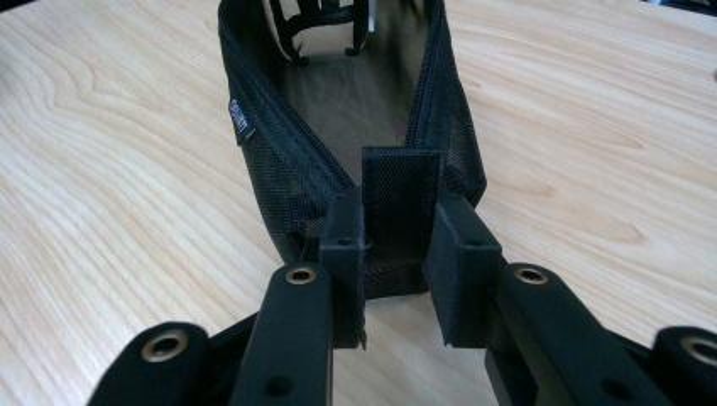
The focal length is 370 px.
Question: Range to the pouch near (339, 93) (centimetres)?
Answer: Roughly 24.1 cm.

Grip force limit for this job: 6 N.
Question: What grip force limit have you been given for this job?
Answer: 6 N

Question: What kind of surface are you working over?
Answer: You are working over a light wood-grain tabletop.

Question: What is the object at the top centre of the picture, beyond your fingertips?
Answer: An open black mesh pouch

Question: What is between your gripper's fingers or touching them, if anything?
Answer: A black fabric tab

